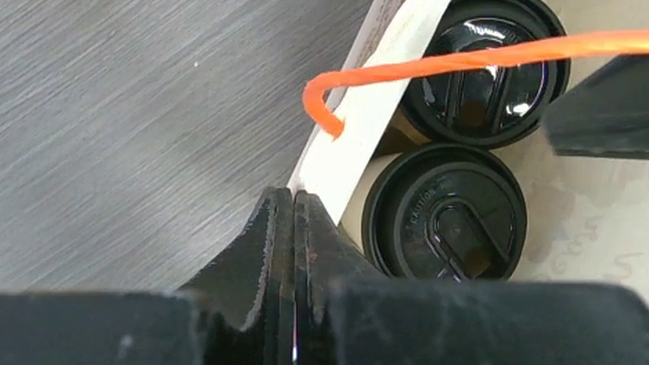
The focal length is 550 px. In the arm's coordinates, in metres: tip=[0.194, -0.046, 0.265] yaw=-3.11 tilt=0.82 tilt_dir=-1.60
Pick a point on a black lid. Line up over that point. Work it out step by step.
Black lid: pixel (446, 216)
Where the gripper would land: (272, 137)
Offset right in the image ≈ 0.083 m
Offset up in the image ≈ -0.030 m
Image right, in the arm's axes = (cos(yaw), sin(yaw)) = (cos(-3.11), sin(-3.11)) = (-1.000, -0.032)
Image up, in the arm's axes = (-sin(yaw), cos(yaw)) = (0.032, -1.000)
Move = offset right × image right + offset up × image up = 0.083 × (-1.000, -0.032) + (-0.030) × (0.032, -1.000) = (-0.084, 0.027) m
Target = tip + move = (0.194, -0.046) + (-0.084, 0.027) = (0.110, -0.019) m
Length of the move = √((-0.084)² + 0.027²) = 0.088 m
Lined up already (within 0.02 m)? 0.088 ≥ 0.02, so no
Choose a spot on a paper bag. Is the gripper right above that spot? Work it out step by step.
Paper bag: pixel (366, 105)
Where the gripper would land: (272, 137)
Offset right in the image ≈ 0.020 m
Offset up in the image ≈ 0.026 m
Image right, in the arm's axes = (cos(yaw), sin(yaw)) = (cos(-3.11), sin(-3.11)) = (-1.000, -0.032)
Image up, in the arm's axes = (-sin(yaw), cos(yaw)) = (0.032, -1.000)
Move = offset right × image right + offset up × image up = 0.020 × (-1.000, -0.032) + 0.026 × (0.032, -1.000) = (-0.019, -0.027) m
Target = tip + move = (0.194, -0.046) + (-0.019, -0.027) = (0.175, -0.073) m
Length of the move = √((-0.019)² + (-0.027)²) = 0.033 m
Lined up (within 0.02 m)? 0.033 ≥ 0.02, so no
